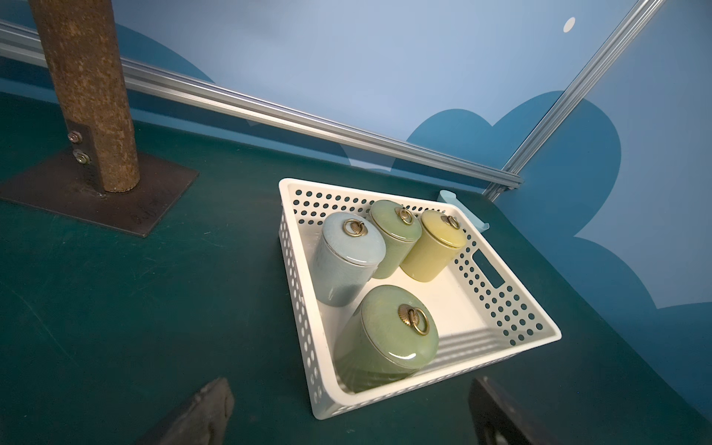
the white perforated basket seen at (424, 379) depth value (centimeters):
20.3
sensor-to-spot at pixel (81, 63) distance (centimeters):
21.3
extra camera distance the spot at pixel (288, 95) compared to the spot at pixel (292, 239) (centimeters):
22.0
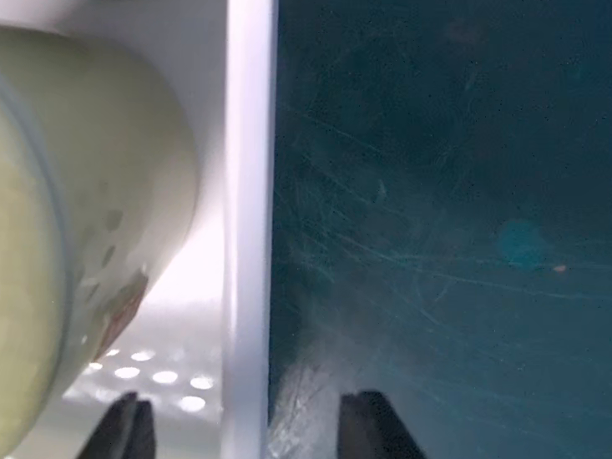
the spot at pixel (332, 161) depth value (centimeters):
15.9
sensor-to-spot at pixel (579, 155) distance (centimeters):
15.6
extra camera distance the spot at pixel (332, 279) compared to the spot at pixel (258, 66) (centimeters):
9.6
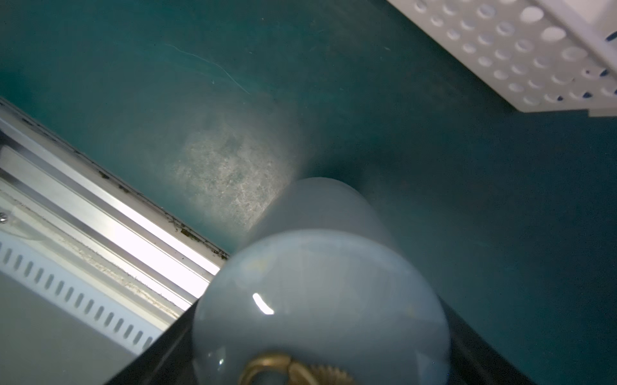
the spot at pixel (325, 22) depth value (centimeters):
17.3
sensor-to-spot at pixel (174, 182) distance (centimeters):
19.5
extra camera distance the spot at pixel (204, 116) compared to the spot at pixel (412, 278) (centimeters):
12.2
